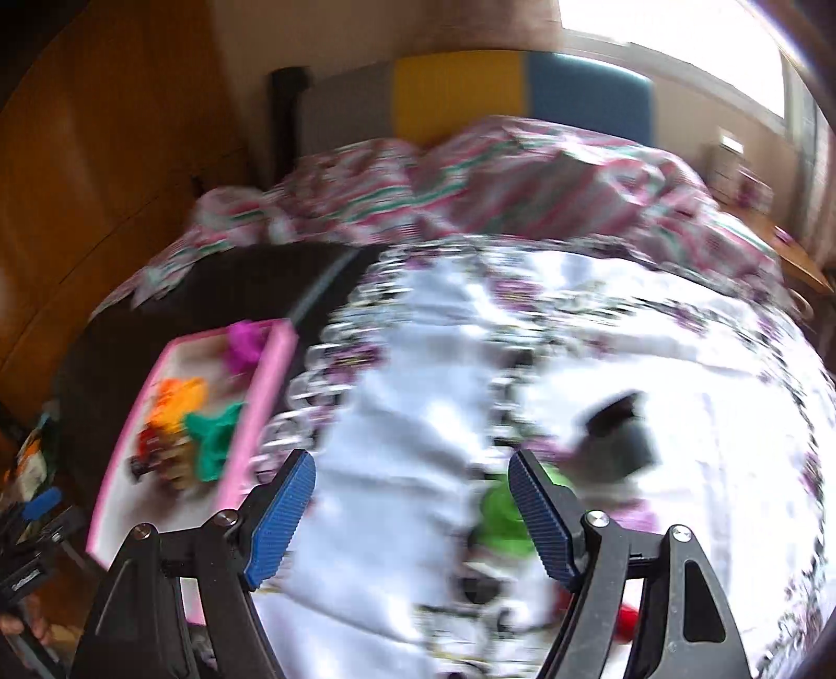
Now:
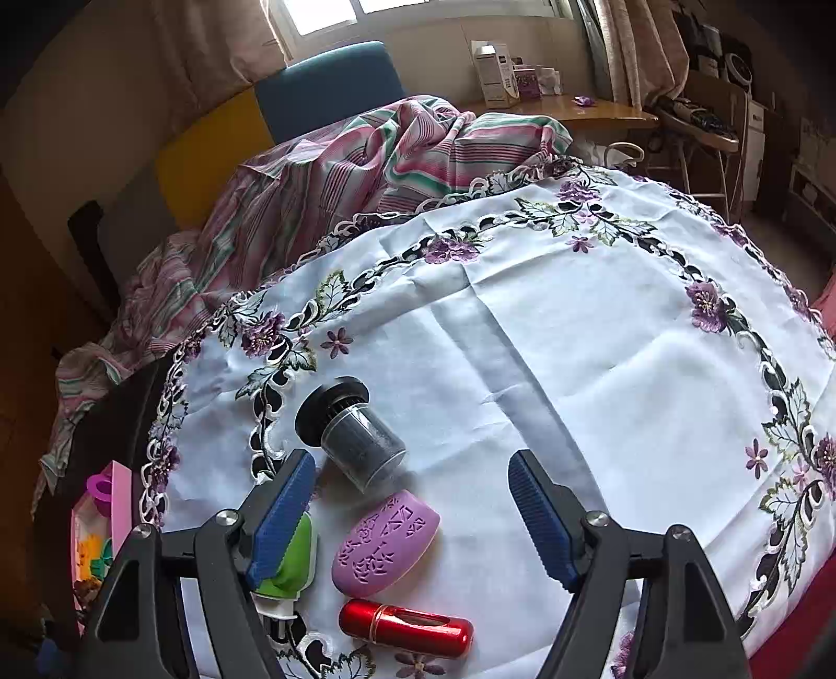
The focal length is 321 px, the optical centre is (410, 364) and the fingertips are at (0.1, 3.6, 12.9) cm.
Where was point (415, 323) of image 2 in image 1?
[661, 369]
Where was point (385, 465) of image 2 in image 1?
[631, 474]
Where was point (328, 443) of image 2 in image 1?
[612, 438]
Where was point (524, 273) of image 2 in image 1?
[731, 376]
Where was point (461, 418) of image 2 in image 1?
[678, 463]
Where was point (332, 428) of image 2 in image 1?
[624, 427]
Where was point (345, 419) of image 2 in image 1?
[641, 427]
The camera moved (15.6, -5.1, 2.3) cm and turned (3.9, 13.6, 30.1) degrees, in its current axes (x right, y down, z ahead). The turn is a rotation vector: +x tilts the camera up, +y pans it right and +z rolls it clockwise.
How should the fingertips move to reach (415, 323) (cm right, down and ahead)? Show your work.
Match in image 1: (661, 369)
Lens distortion: too large to triangulate
Estimated depth ≈ 27.9 cm
Right of the camera = (x − centre x) × depth / focal length = (415 − 410) × 27.9 / 321 = 0.4 cm
Down from the camera = (y − centre y) × depth / focal length = (323 − 364) × 27.9 / 321 = -3.6 cm
From the fingertips = (right, down, depth) − fingertips = (0.4, -3.6, 27.9) − (0.1, 3.6, 12.9) = (0.3, -7.2, 15.0) cm
Between the fingers? no
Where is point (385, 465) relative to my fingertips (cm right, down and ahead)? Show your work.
Match in image 1: (631, 474)
Lens distortion: too large to triangulate
Estimated depth ≈ 17.4 cm
Right of the camera ≈ -1.4 cm
Down from the camera ≈ 5.7 cm
From the fingertips = (right, down, depth) − fingertips = (-1.4, 5.7, 17.4) − (0.1, 3.6, 12.9) = (-1.5, 2.1, 4.5) cm
Between the fingers? no
